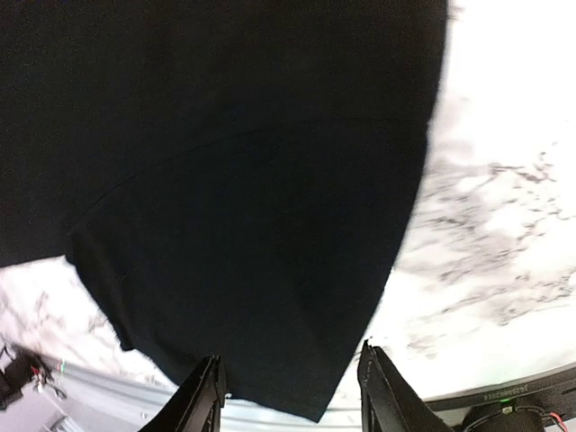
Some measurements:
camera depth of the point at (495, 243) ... 12 centimeters
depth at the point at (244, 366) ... 20 centimeters
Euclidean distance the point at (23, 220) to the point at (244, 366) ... 25 centimeters
